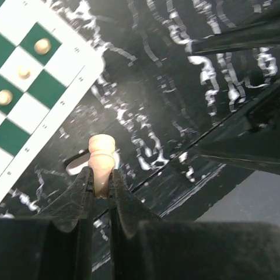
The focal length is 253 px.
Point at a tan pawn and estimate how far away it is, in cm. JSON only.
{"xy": [101, 154], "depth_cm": 14.8}
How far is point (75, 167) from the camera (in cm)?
32.1
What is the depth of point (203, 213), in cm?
42.8
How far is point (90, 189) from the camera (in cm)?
10.6
